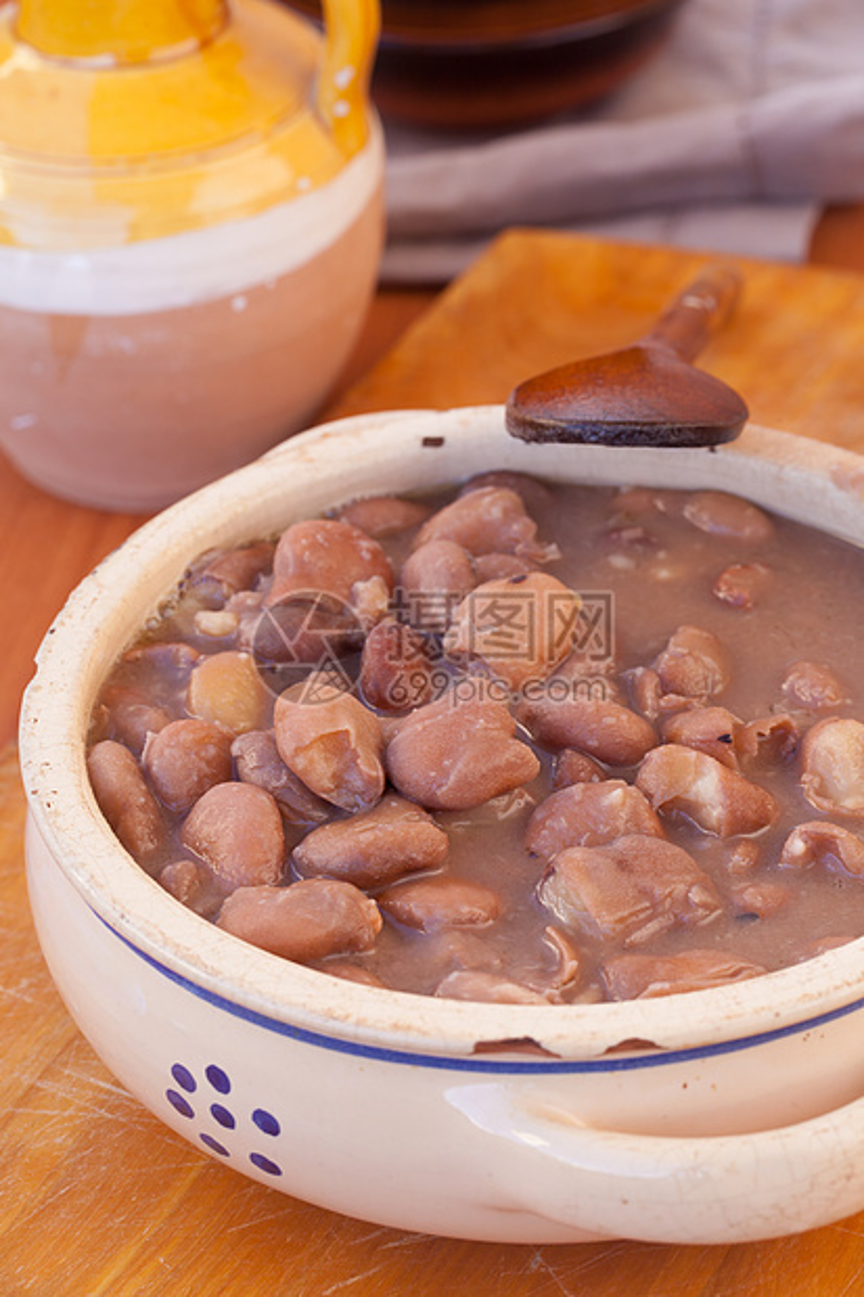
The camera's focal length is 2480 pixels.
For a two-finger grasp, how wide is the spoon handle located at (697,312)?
1.3 centimetres
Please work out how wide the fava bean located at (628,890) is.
1.9 centimetres
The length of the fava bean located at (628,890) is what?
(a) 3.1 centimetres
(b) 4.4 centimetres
(a)
